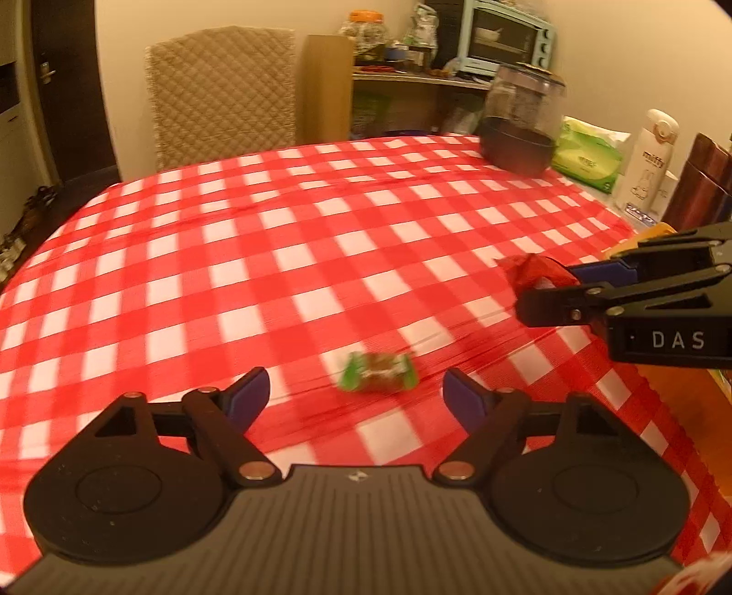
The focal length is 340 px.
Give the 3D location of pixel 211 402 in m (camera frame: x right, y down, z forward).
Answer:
(-0.042, 0.033, 0.089)

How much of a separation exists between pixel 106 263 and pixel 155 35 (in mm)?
1022

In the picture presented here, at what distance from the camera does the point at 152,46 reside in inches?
24.05

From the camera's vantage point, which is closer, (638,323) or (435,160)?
(638,323)

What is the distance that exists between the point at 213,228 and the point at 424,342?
21.2 centimetres

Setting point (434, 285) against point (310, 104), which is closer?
point (434, 285)

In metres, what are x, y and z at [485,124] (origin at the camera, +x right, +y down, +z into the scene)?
(0.192, -0.244, 0.440)

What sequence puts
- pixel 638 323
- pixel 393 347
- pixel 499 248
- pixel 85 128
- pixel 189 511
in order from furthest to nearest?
1. pixel 85 128
2. pixel 499 248
3. pixel 393 347
4. pixel 638 323
5. pixel 189 511

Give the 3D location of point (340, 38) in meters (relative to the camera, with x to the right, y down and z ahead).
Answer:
(-0.043, -0.662, 0.726)

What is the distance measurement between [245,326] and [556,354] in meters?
0.216

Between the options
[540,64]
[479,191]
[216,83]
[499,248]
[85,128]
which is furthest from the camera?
[85,128]

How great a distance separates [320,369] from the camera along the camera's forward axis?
19.7 centimetres

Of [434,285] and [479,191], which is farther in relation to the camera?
[479,191]

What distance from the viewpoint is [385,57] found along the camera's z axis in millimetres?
910

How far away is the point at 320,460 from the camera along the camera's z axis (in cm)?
15.7

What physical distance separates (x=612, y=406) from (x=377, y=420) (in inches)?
6.63

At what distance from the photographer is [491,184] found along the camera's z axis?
40.1 cm

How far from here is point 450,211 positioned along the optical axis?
0.341m

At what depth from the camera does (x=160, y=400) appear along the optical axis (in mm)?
169

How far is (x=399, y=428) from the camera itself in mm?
172

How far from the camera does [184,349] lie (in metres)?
0.198

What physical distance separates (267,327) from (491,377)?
0.481 feet

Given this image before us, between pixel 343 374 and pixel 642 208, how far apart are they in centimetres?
53.6
